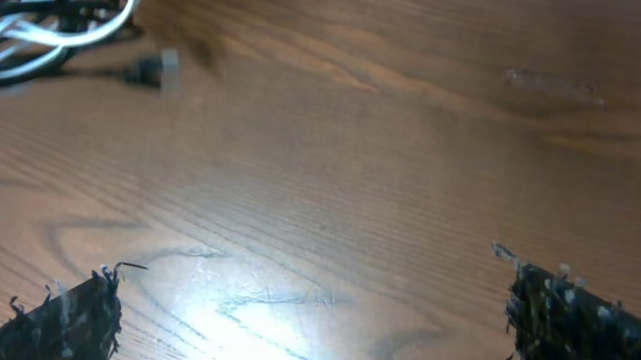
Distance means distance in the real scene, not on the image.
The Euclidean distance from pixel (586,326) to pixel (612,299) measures 0.329 m.
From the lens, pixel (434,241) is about 0.344 m away.
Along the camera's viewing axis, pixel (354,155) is 0.353 m out.
